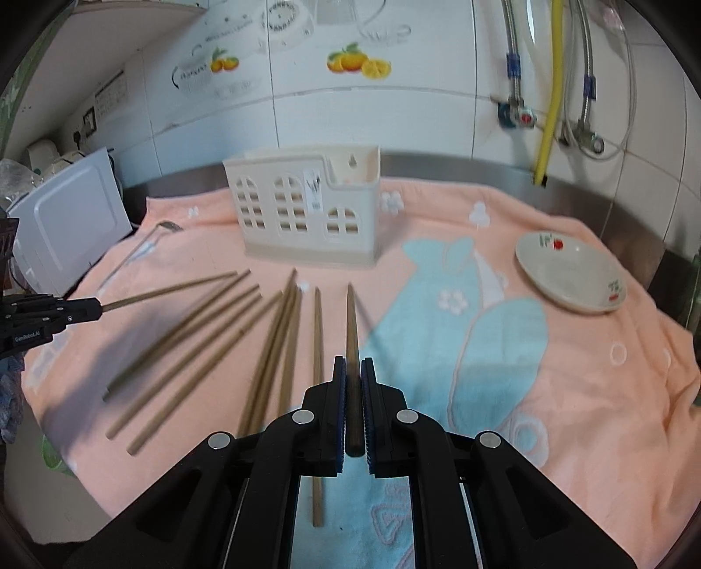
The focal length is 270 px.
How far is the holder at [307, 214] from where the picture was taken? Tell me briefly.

The holder at [307, 214] has a depth from the camera of 300 millimetres.

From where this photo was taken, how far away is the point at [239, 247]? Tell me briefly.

Looking through the camera, the point at [239, 247] is about 394 millimetres away.

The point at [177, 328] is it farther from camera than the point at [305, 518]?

yes

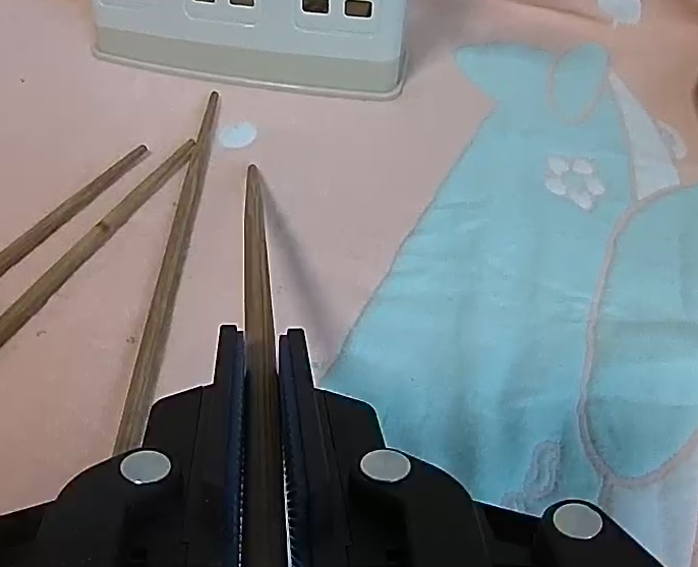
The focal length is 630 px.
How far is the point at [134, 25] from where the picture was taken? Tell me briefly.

The point at [134, 25] has a depth from the camera of 325 millimetres.

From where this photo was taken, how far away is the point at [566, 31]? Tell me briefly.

Looking through the camera, the point at [566, 31] is about 405 millimetres away.

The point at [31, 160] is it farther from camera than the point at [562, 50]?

no

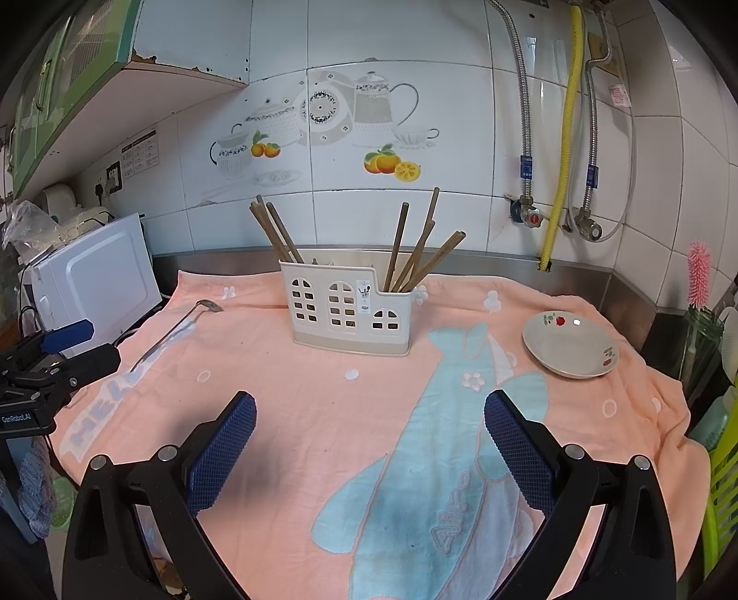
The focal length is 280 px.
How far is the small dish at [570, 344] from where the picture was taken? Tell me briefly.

The small dish at [570, 344] has a depth from the camera of 405 millimetres.

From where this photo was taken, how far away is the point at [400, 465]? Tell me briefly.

Looking through the camera, the point at [400, 465] is about 271 millimetres away.

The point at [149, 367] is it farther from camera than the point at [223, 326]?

no

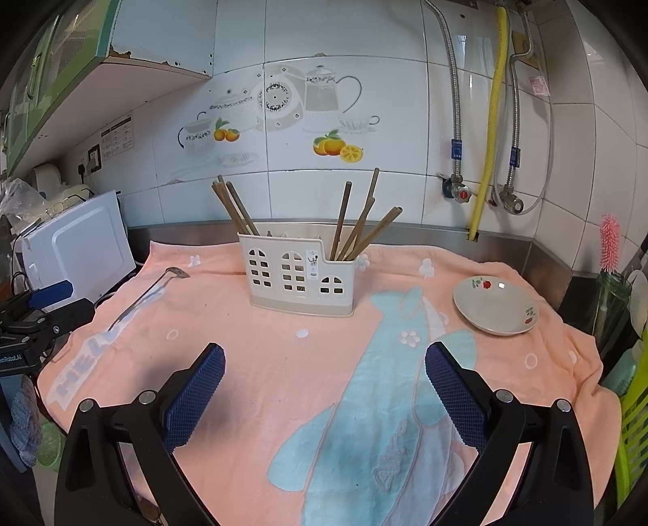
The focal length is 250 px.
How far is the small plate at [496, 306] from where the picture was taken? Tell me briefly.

The small plate at [496, 306] has a depth from the camera of 406 millimetres.

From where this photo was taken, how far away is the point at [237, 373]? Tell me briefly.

Looking through the camera, the point at [237, 373] is about 318 millimetres away.

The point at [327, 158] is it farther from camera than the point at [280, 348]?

yes

